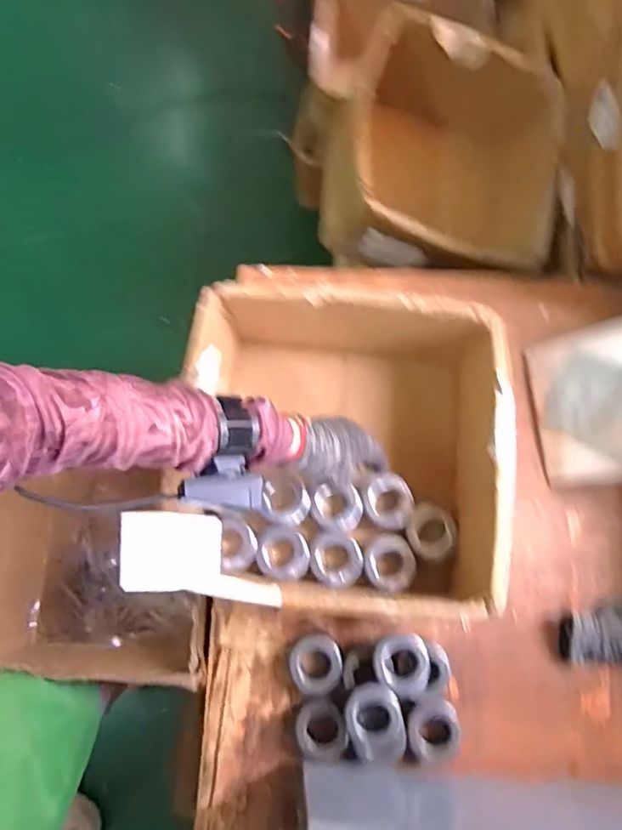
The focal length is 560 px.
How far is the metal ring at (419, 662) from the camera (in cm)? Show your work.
Endpoints: (402, 635), (402, 698)
Real size ~ 7.0 cm
Size in the image = 698 - 635 = 63 px
Depth = focal length * real size / size in the image = 560 * 7.0 / 63 = 62.2 cm
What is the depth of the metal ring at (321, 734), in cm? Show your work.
Endpoints: (321, 698), (321, 761)
Real size ~ 7.1 cm
Size in the image = 761 - 698 = 63 px
Depth = focal length * real size / size in the image = 560 * 7.1 / 63 = 63.1 cm
